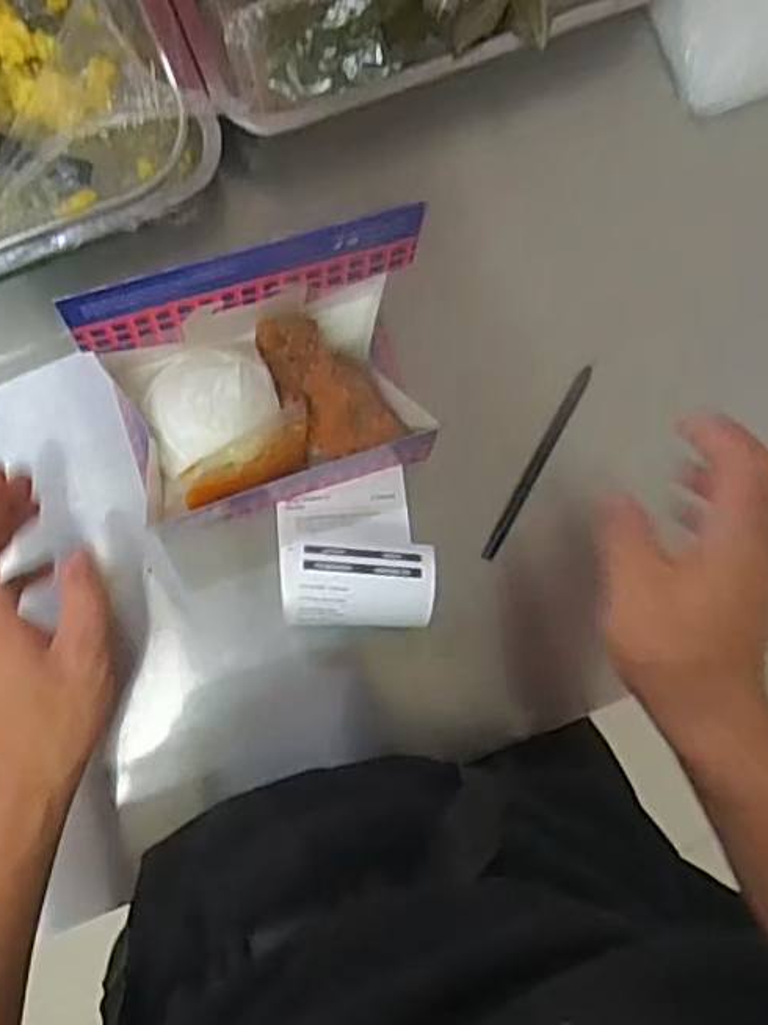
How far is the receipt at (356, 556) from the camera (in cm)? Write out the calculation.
Edges: (397, 465), (396, 628)
Physical size ~ 9.6 cm
Size in pixels = sqrt((397 - 396)**2 + (628 - 465)**2) = 163 px
Focal length ~ 870 px
Depth = focal length * physical size / size in pixels = 870 * 9.6 / 163 = 51.2 cm
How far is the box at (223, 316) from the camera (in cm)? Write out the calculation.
Edges: (56, 311), (425, 207)
Physical size ~ 20.7 cm
Size in pixels = sqrt((425 - 56)**2 + (311 - 207)**2) = 383 px
Depth = focal length * physical size / size in pixels = 870 * 20.7 / 383 = 47.0 cm
